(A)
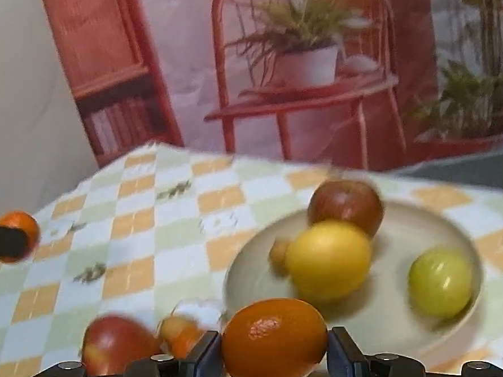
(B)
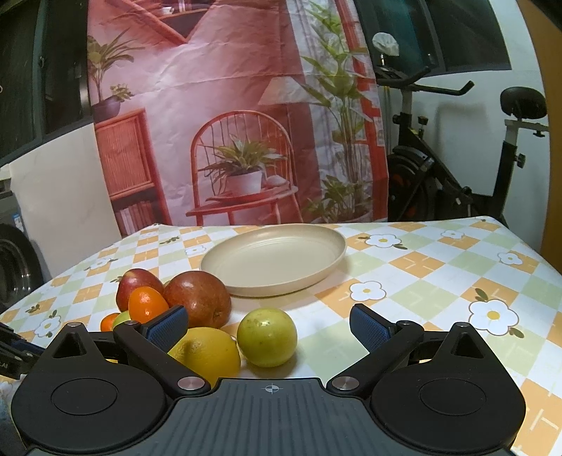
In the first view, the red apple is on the right.
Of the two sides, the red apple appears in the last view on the left.
